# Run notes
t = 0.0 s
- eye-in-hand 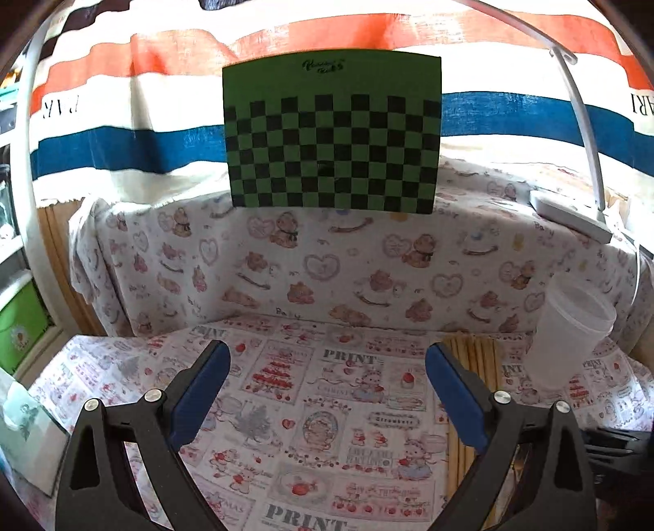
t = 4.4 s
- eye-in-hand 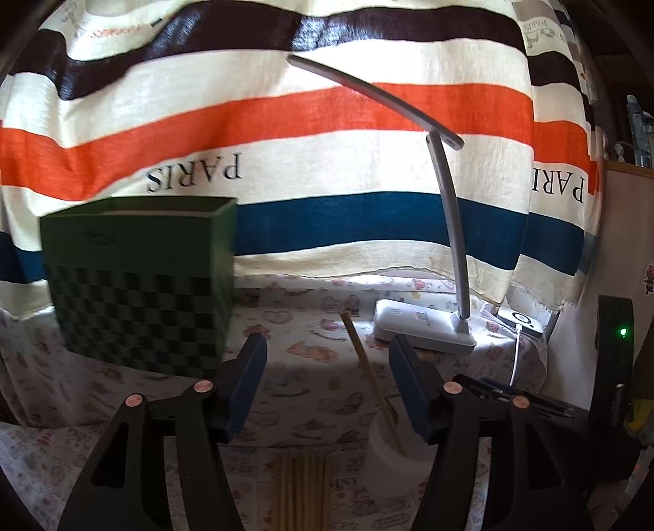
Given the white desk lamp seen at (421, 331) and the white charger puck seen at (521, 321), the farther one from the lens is the white charger puck.
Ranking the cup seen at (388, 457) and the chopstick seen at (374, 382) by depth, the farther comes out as the chopstick.
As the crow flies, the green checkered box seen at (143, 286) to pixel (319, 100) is 0.27 m.
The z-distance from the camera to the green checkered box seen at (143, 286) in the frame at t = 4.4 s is 0.14 m.
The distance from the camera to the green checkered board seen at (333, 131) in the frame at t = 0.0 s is 0.17 m.
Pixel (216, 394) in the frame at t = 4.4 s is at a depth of 0.07 m.
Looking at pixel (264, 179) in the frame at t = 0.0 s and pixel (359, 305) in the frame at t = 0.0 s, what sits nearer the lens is pixel (264, 179) in the frame at t = 0.0 s.
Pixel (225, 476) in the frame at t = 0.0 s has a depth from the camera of 0.13 m.
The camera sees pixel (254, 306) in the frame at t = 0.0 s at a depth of 0.29 m.
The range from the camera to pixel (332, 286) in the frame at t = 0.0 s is 0.26 m.
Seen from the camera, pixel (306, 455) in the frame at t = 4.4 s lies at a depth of 0.25 m.
